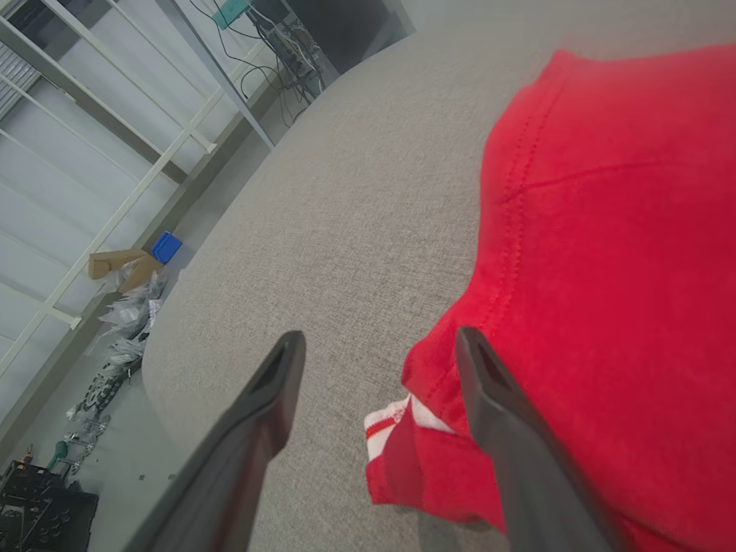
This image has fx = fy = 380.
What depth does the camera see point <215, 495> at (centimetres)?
Roughly 6.3 centimetres.
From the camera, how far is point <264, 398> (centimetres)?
Somewhere near 8.4 centimetres.
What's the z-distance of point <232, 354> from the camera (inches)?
I'd estimate 11.8 inches.
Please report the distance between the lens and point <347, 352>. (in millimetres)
Estimated at 217 millimetres.
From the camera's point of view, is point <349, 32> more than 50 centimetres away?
Yes.
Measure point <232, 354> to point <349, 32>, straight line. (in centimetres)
Just about 123.8 centimetres.
